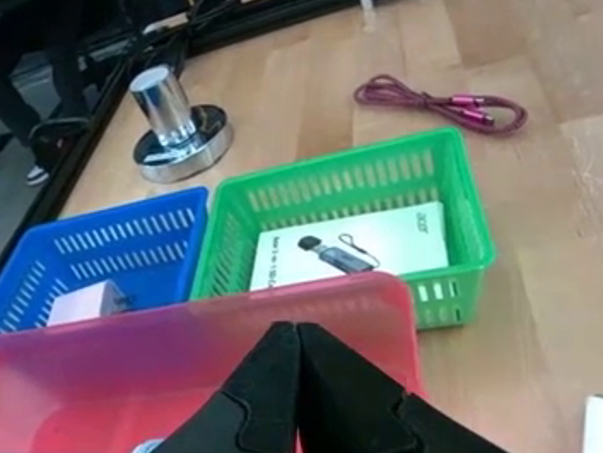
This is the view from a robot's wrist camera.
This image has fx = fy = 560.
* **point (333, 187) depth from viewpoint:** 357 mm
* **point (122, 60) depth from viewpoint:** 730 mm
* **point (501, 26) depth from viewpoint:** 515 mm
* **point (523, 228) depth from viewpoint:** 335 mm
